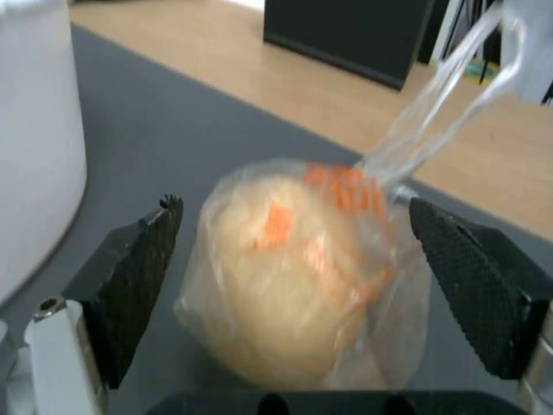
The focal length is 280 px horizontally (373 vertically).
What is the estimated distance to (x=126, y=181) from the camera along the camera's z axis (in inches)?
7.25

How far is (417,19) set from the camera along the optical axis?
1.003 feet

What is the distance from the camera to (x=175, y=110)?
0.792 ft

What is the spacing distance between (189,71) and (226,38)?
97mm

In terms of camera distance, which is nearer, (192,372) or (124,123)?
(192,372)

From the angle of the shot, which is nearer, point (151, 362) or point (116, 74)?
point (151, 362)

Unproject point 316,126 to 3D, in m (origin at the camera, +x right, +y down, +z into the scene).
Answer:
(0.034, -0.054, 0.247)

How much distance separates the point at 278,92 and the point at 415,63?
0.206 m

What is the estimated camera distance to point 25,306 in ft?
0.420

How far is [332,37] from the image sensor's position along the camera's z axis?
360 mm

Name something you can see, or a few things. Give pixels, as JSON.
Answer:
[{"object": "knotted bag", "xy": [299, 277]}]

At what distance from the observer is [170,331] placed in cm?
12.8

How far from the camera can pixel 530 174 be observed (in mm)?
229

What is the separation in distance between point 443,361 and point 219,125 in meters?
0.194

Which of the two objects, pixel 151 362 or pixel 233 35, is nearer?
pixel 151 362

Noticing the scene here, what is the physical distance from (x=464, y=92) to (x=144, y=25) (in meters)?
0.412

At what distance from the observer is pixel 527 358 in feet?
0.245

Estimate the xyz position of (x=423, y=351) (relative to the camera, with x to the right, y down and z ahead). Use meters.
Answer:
(0.068, 0.051, 0.130)
